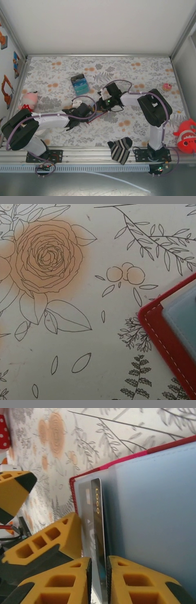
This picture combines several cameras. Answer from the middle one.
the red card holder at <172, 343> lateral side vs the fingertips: right
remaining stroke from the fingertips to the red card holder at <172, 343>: 1.3cm
